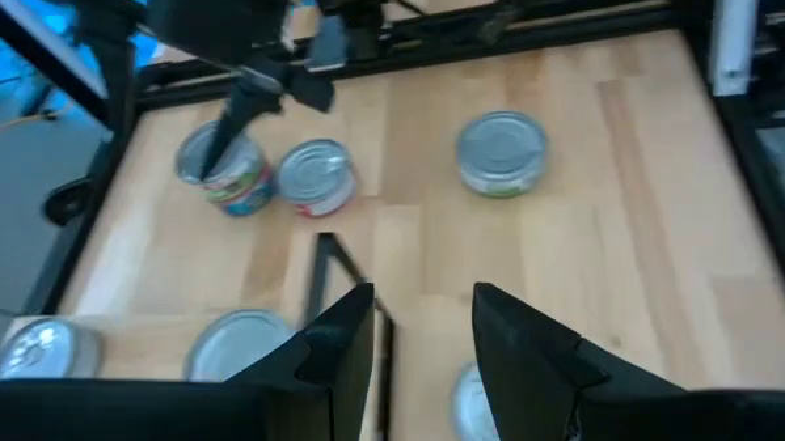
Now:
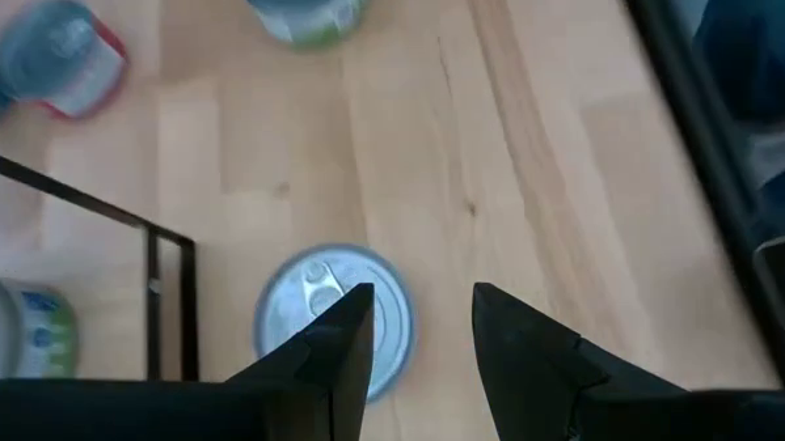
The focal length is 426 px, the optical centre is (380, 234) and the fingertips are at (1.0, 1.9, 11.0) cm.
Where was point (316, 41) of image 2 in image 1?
[502, 195]
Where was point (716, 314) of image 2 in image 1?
out of view
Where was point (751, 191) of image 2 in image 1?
out of view
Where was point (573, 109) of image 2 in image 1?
[704, 275]
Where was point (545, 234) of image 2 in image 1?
[676, 370]
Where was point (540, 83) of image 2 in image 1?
[677, 253]
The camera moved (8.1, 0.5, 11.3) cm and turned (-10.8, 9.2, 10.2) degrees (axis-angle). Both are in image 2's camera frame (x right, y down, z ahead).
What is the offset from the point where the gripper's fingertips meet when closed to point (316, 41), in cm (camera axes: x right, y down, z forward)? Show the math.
Match in image 1: (502, 195)
Lens distortion: small
With the camera's turn undone = (502, 195) rotated by (10.8, -9.2, -10.2) degrees = (418, 99)
Shift in x = 418 - 316 = 102 px
Pixels from centre = 418 - 380 = 38 px
Depth = (focal length * move right - pixels from centre * move ahead) / shift = (426 * 8.1 - 38 * 11.3) / 102 = (3450.6 - 429.4) / 102 = 3021.2 / 102 = 29.6 cm
Right of the camera = (x - centre x) * depth / focal length = (316 - 380) * 29.6 / 426 = -4.4 cm
Down from the camera = (y - centre y) * depth / focal length = (41 - 234) * 29.6 / 426 = -13.4 cm
From the fingertips = (right, down, depth) - fingertips = (-4.4, -13.4, 29.6) - (1.0, 1.9, 11.0) = (-5.4, -15.3, 18.6) cm
Would closing now pinch that exact spot? no
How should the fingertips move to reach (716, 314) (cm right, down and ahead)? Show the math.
Match in image 1: out of view, so can't triangulate
Depth ~ 21.5 cm
Right of the camera ~ 17.2 cm
Down from the camera ~ 4.1 cm
From the fingertips = (right, down, depth) - fingertips = (17.2, 4.1, 21.5) - (1.0, 1.9, 11.0) = (16.2, 2.2, 10.5) cm
Would closing now pinch that exact spot? no
